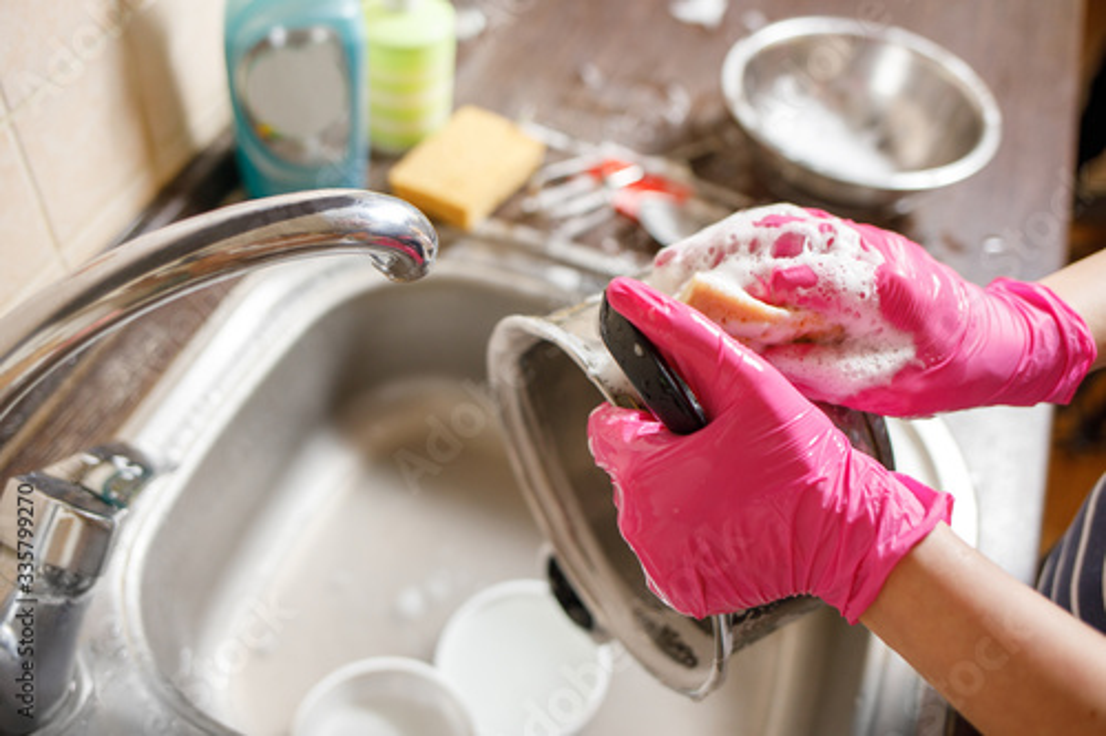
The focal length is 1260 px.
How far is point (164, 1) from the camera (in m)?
0.65
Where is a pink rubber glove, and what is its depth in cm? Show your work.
Pixel: (888, 317)
Edges: (666, 250), (1082, 374)
Apparent span = √((1082 − 666)² + (374 − 250)²) = 434 px
Real span ≈ 17.9 cm
Distance from the camera = focal length × real span / apparent span = 1260 × 17.9 / 434 = 52.0 cm
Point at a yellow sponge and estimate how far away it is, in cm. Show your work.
Pixel: (467, 166)
Edges: (397, 195), (534, 140)
Apparent span = √((534 − 397)² + (195 − 140)²) = 148 px
Real span ≈ 8.6 cm
Distance from the camera = focal length × real span / apparent span = 1260 × 8.6 / 148 = 73.2 cm
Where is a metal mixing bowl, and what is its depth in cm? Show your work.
Pixel: (859, 111)
Edges: (722, 80), (996, 142)
Apparent span = √((996 − 722)² + (142 − 80)²) = 281 px
Real span ≈ 18.3 cm
Distance from the camera = focal length × real span / apparent span = 1260 × 18.3 / 281 = 82.1 cm
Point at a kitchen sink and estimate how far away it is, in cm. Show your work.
Pixel: (390, 518)
Edges: (124, 438), (967, 538)
Apparent span = √((967 − 124)² + (538 − 438)²) = 849 px
Real span ≈ 46.0 cm
Distance from the camera = focal length × real span / apparent span = 1260 × 46.0 / 849 = 68.3 cm
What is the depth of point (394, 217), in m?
0.47
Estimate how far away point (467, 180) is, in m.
0.72
